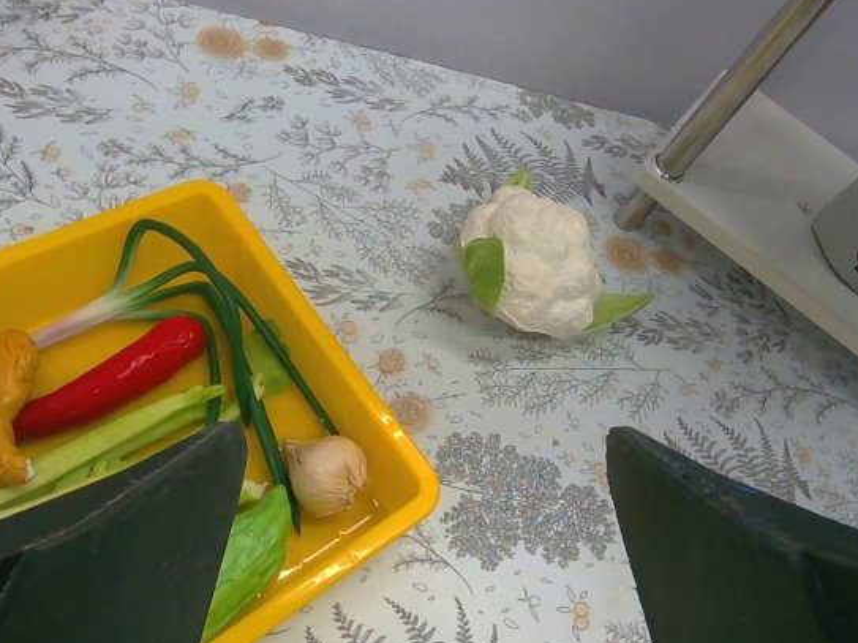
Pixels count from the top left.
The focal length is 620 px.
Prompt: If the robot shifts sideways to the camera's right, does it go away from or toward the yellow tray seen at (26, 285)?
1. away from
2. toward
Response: 1

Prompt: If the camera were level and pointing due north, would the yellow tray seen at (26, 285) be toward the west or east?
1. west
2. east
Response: 1

